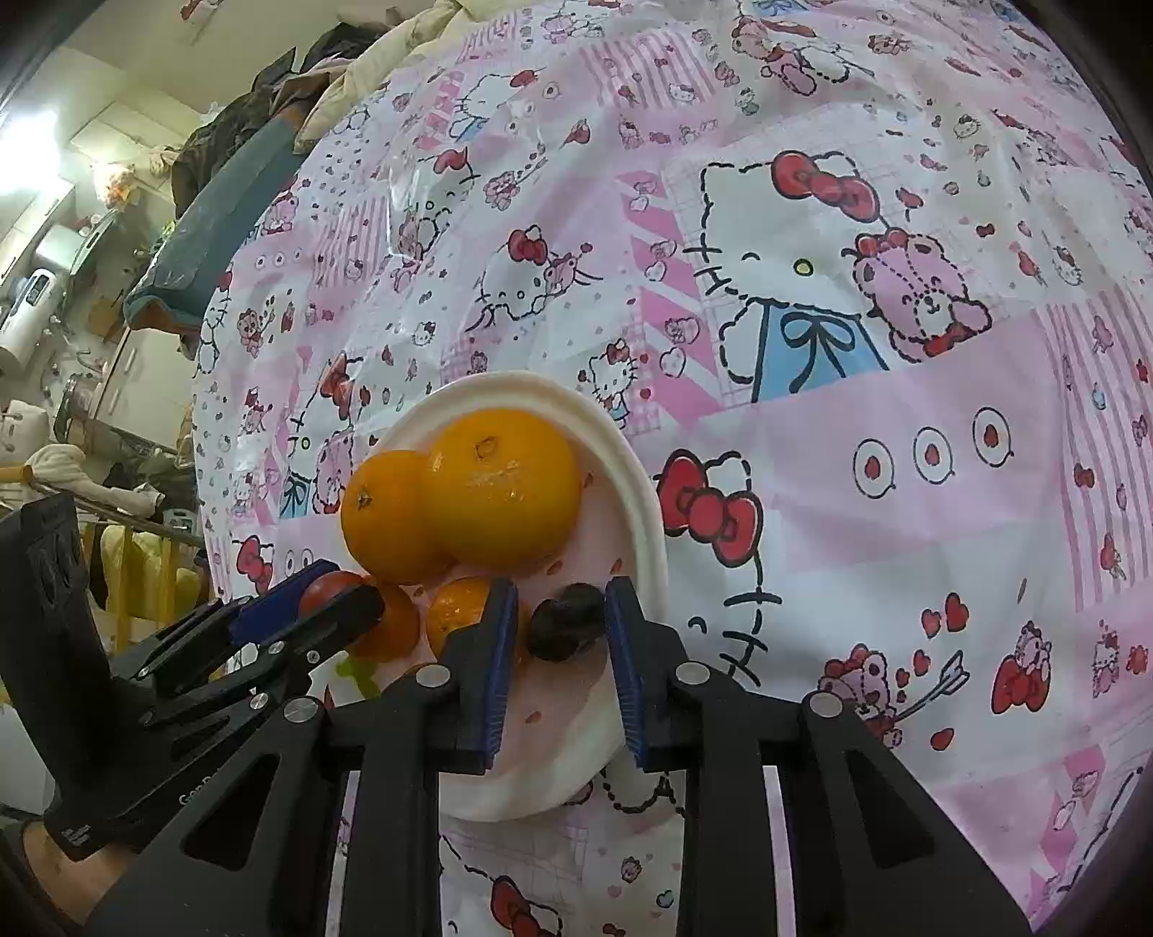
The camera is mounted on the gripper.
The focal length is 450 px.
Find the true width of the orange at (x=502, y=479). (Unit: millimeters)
About 59 mm.
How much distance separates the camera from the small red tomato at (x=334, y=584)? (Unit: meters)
About 0.164 m.
